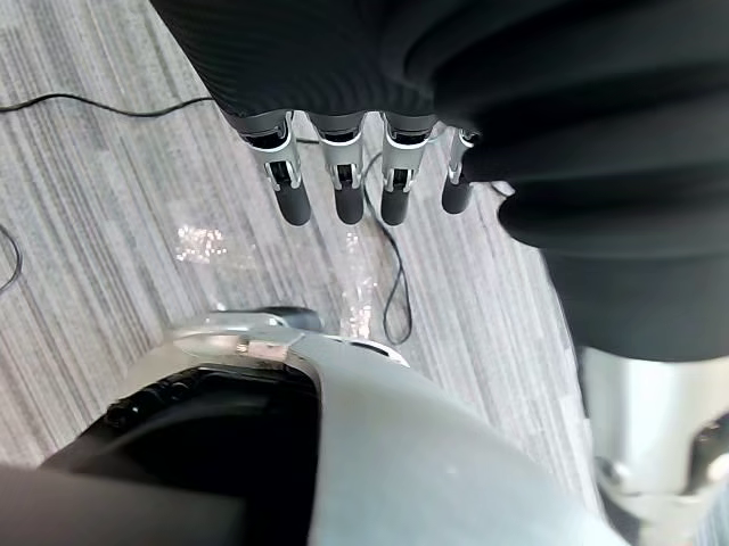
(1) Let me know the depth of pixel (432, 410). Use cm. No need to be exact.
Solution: 12 cm
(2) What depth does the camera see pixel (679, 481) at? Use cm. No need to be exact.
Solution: 10 cm
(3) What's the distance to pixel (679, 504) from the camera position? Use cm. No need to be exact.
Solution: 10 cm
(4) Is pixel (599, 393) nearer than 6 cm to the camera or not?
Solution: no
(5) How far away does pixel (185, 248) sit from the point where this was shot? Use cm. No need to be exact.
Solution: 58 cm
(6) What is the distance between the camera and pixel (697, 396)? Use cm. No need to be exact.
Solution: 8 cm
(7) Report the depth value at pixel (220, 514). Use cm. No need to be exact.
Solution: 8 cm
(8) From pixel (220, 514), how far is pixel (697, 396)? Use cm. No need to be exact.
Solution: 12 cm
